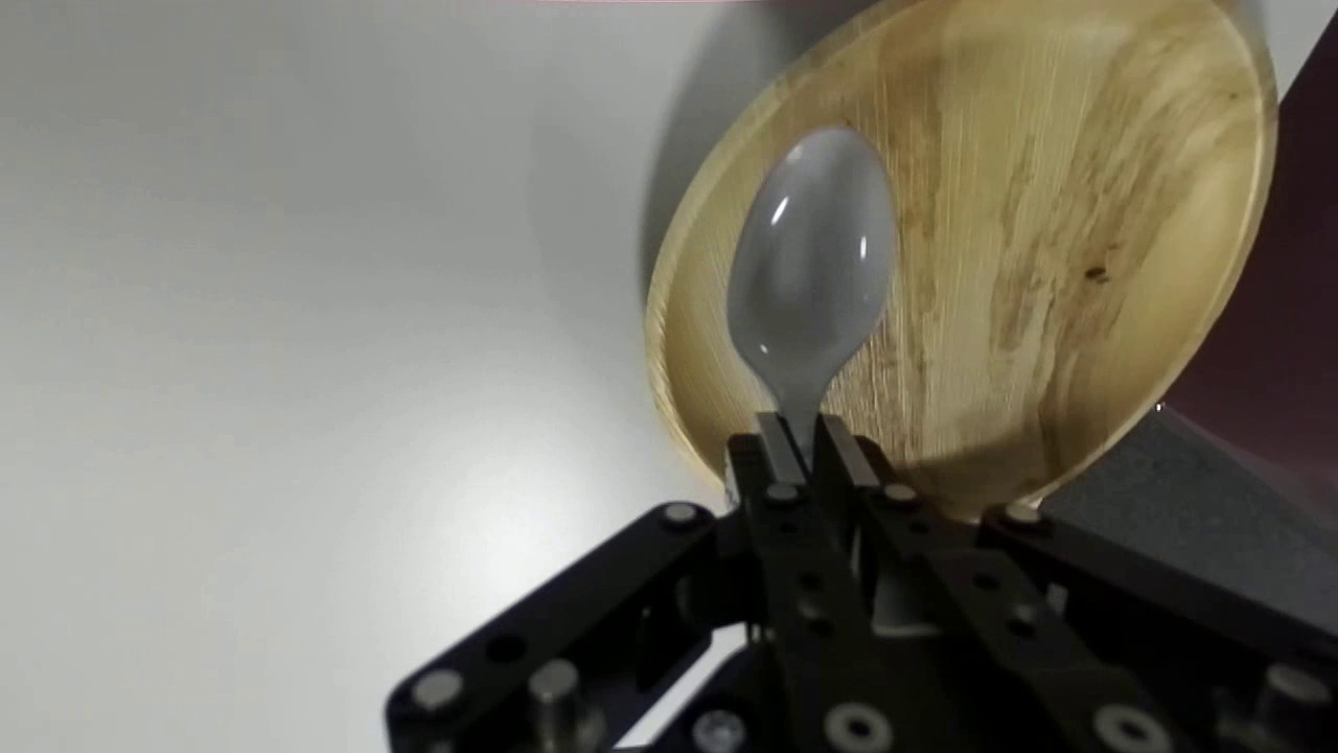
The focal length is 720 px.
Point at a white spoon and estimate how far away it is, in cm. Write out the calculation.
Location: (812, 250)
Edges: (762, 382), (869, 145)
Apparent size = √((869 - 762)² + (382 - 145)²) = 260 px
Physical size ≈ 5.9 cm
Depth = focal length · physical size / apparent size = 720 · 5.9 / 260 = 16.3 cm
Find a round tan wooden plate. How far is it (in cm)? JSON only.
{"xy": [1046, 208], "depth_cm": 29.0}
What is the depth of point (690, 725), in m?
0.078
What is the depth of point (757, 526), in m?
0.113
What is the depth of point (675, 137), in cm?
24.6
